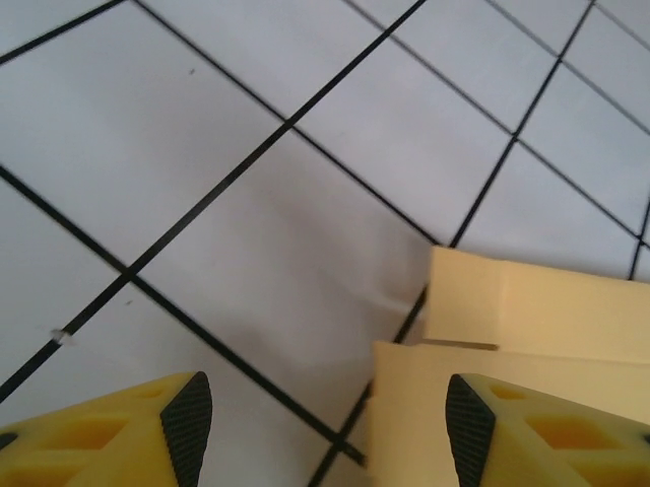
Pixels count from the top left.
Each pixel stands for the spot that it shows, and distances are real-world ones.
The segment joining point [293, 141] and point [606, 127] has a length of 0.229 meters.
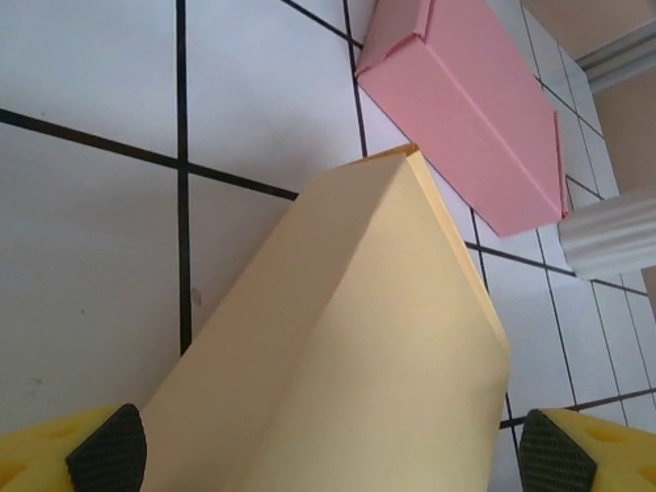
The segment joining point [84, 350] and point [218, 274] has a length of 0.049 meters.
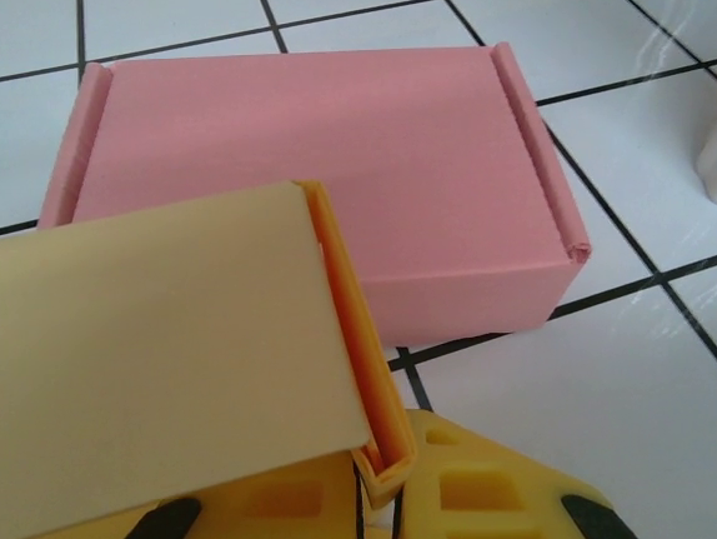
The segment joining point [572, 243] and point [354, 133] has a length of 0.076 meters.
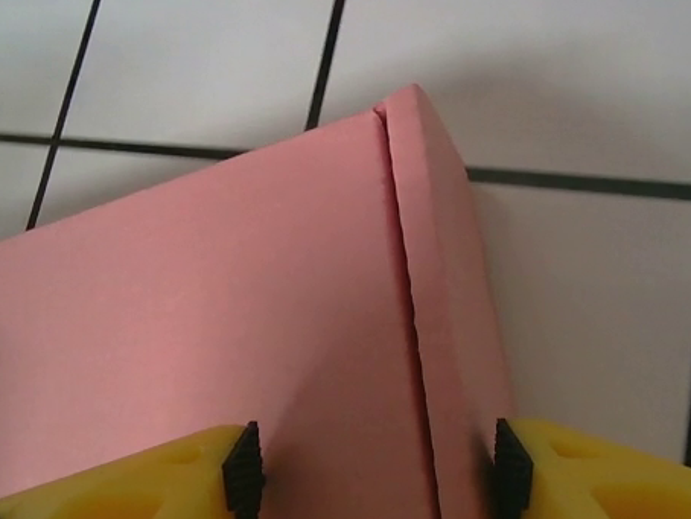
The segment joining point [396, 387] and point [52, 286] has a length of 0.084 meters.
